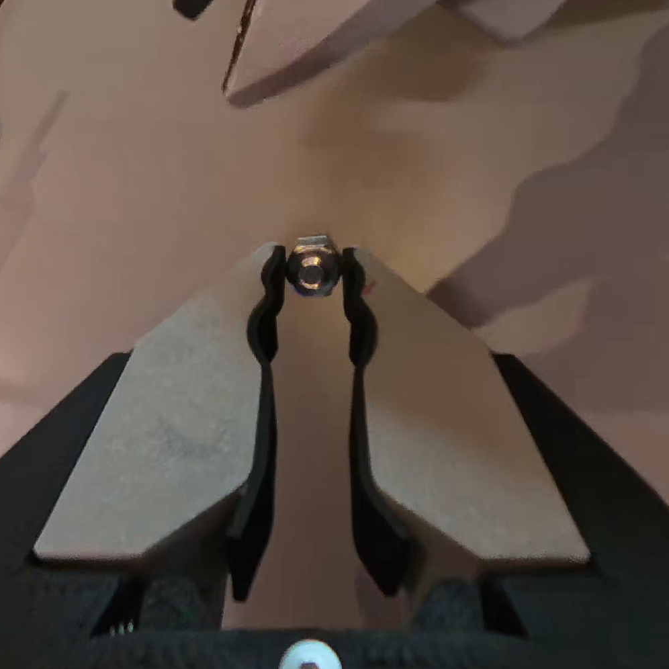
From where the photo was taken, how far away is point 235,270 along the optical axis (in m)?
0.118

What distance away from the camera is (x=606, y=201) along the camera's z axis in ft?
0.600

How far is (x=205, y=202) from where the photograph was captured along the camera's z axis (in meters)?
0.244

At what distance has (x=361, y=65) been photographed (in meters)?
0.235

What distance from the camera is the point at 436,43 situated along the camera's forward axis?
0.224 meters

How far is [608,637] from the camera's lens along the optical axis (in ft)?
0.196

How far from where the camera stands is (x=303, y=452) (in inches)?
7.72
